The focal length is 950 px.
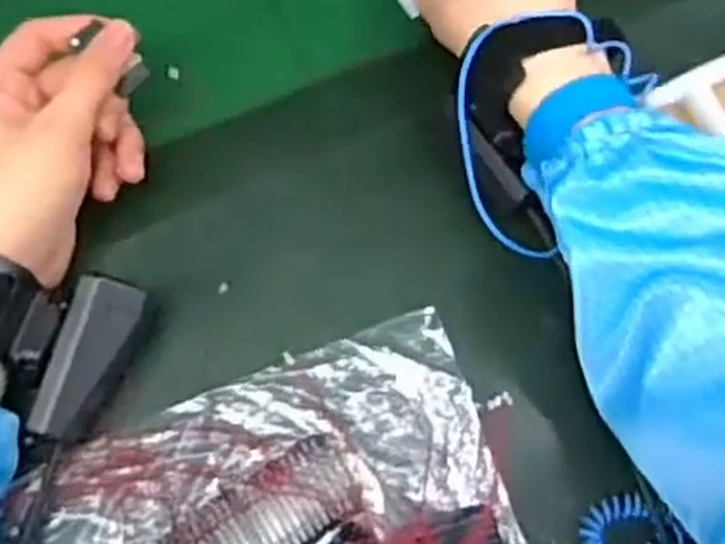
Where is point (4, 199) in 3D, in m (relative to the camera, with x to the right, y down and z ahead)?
(-0.145, -0.031, 0.399)

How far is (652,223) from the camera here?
1.215 ft

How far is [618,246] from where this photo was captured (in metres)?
0.374

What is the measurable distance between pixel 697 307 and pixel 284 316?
0.191m

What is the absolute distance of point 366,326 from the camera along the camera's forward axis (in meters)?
0.456

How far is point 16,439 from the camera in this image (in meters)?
0.415

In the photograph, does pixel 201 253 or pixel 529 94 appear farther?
pixel 201 253

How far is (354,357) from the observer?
45.3cm

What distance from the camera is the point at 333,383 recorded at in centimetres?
45.0

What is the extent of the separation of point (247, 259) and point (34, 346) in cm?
10.1

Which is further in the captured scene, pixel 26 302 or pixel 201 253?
pixel 201 253

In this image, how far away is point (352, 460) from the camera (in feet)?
1.446

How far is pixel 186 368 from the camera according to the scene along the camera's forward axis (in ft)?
1.464

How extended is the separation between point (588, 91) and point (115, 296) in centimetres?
22.5

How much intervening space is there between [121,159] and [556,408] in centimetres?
23.0

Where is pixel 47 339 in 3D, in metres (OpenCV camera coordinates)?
(-0.129, 0.026, 0.412)

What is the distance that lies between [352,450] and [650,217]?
0.564 feet

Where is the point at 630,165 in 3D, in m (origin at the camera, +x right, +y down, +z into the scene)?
(0.108, -0.042, 0.371)

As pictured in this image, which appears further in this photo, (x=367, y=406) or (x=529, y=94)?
(x=367, y=406)

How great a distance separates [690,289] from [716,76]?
168 millimetres

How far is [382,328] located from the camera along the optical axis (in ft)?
1.497
